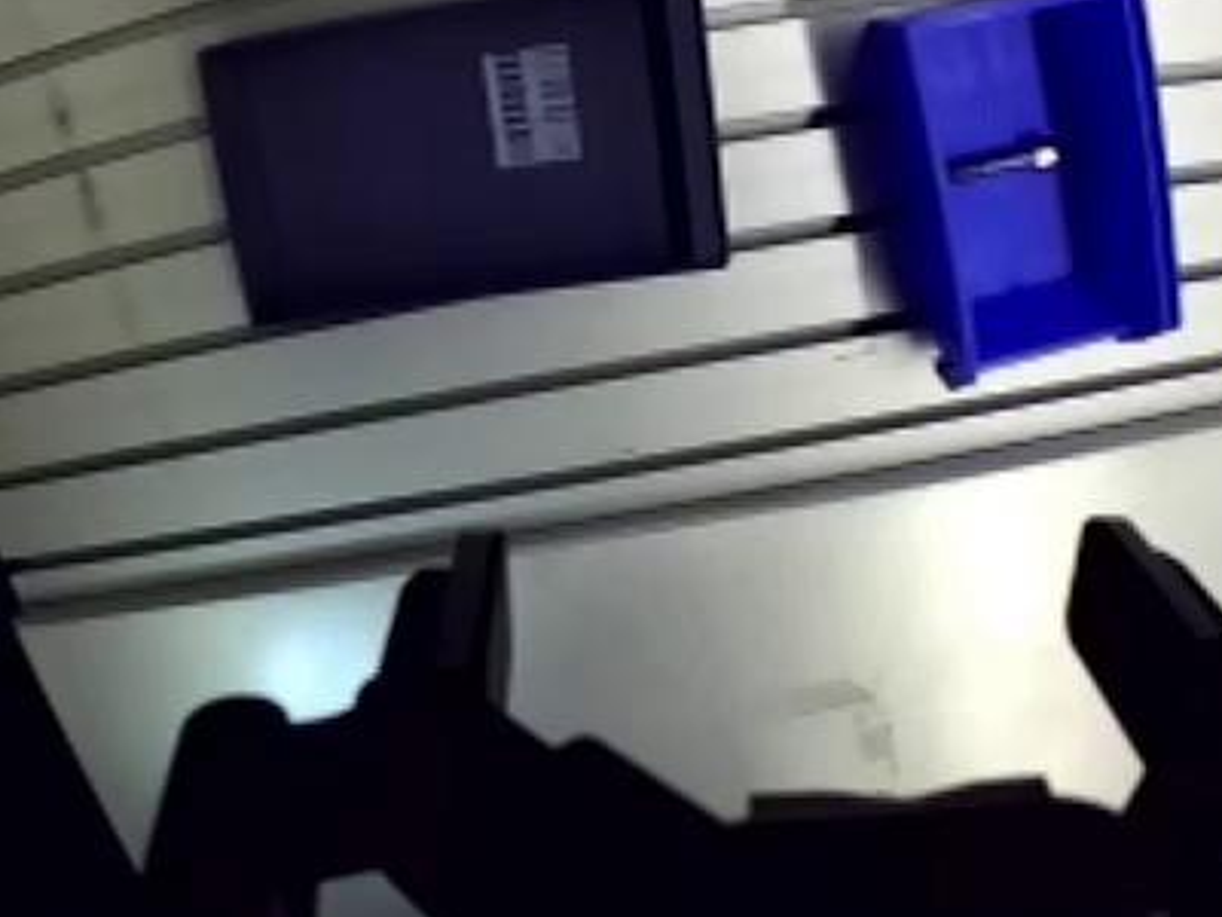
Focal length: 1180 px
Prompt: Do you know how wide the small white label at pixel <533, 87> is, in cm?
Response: 3.6 centimetres

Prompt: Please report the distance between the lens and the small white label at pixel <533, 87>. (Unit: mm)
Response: 482 millimetres

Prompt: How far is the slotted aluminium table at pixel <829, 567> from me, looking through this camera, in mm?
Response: 570 millimetres

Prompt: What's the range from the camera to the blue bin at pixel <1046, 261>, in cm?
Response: 51.6 centimetres

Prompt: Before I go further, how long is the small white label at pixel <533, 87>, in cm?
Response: 5.1 centimetres

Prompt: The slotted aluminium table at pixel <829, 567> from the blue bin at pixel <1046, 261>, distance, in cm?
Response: 18.3 centimetres

